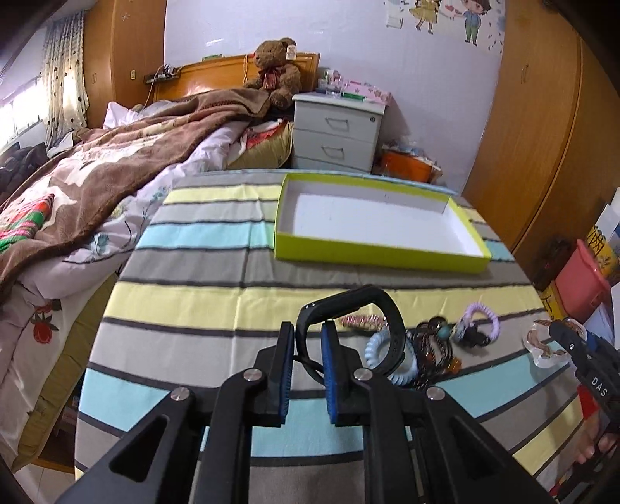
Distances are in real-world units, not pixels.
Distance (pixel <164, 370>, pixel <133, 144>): 1.091 meters
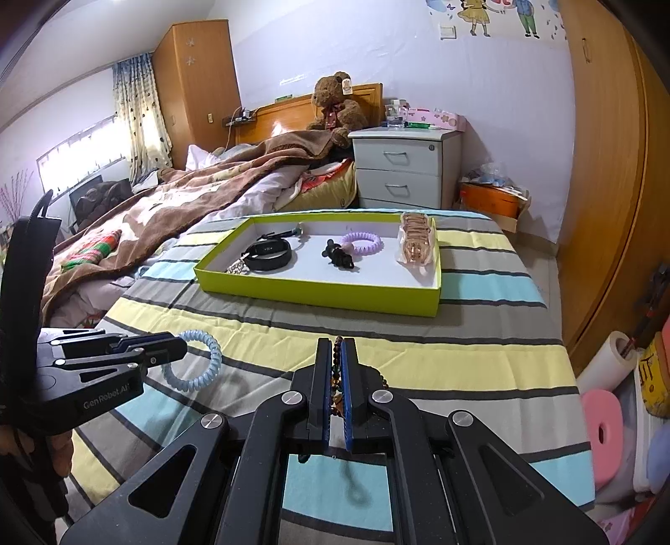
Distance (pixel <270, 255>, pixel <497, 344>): 0.286 meters
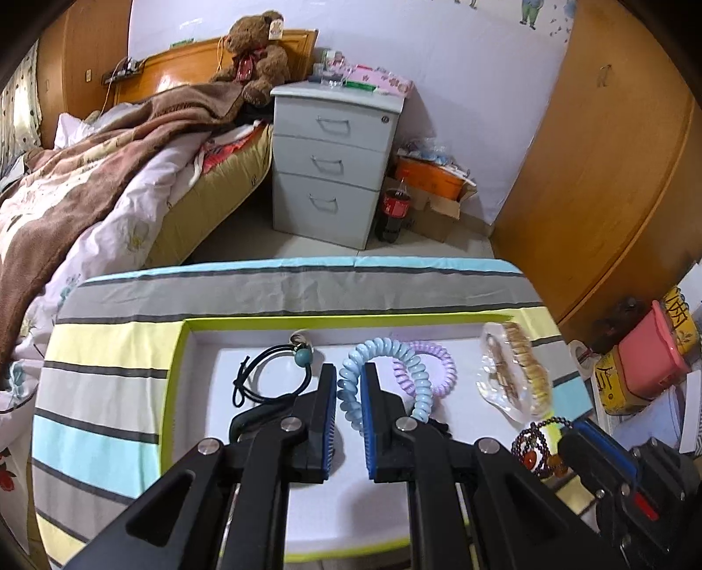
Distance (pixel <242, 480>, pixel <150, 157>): 0.685 meters
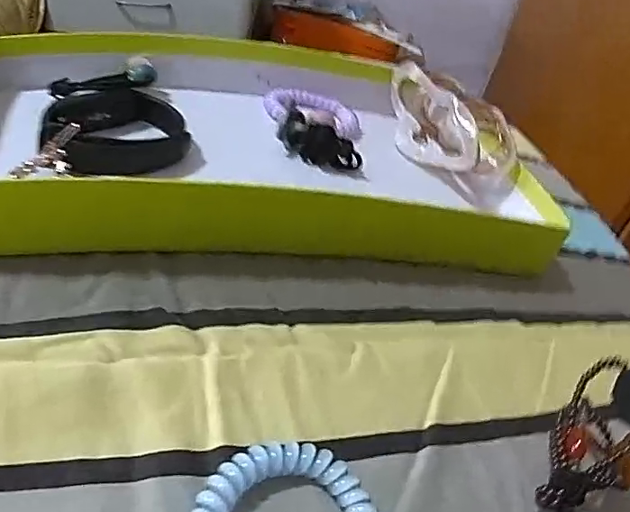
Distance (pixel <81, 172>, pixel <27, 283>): 0.063 meters
